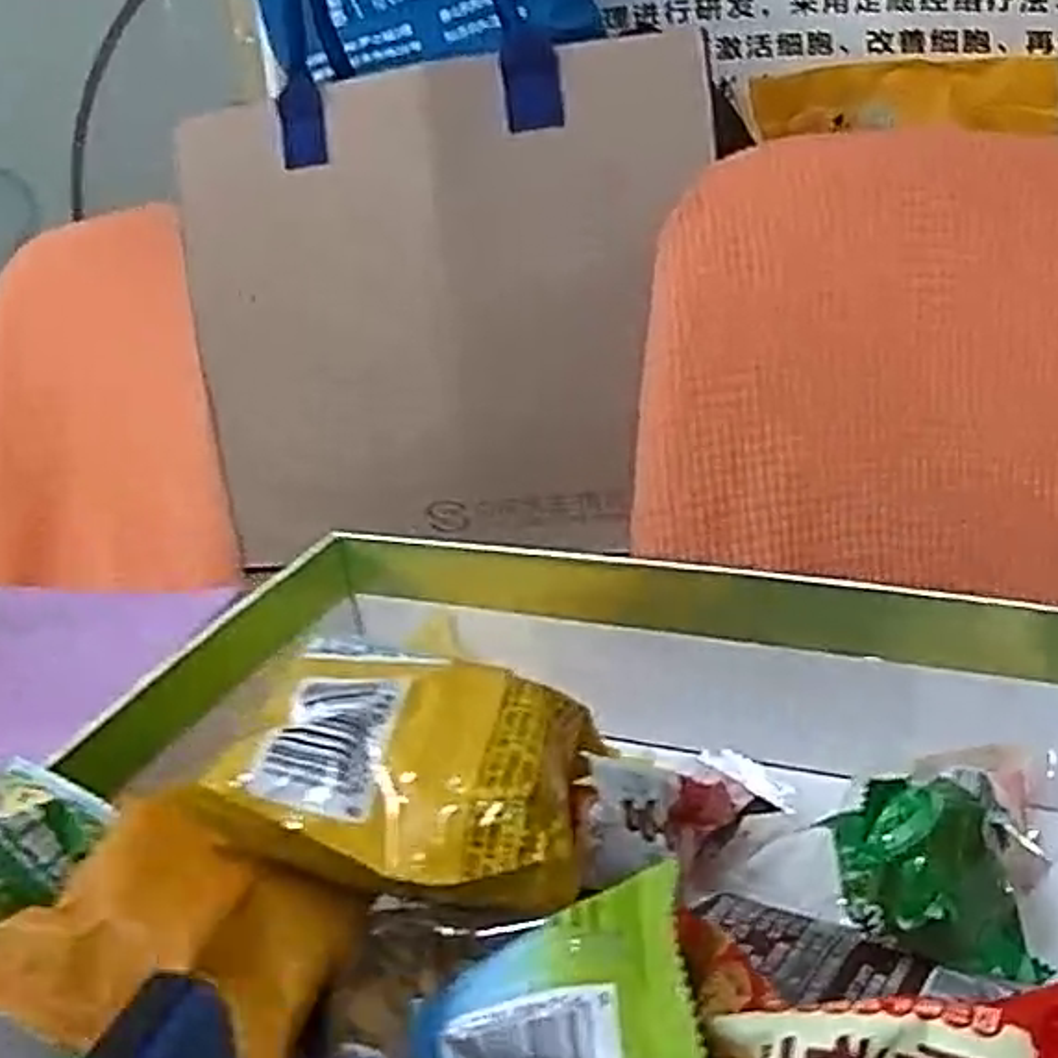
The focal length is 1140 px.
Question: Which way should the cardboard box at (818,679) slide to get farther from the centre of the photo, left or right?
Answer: Right

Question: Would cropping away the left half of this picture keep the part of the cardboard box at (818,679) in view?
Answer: Yes

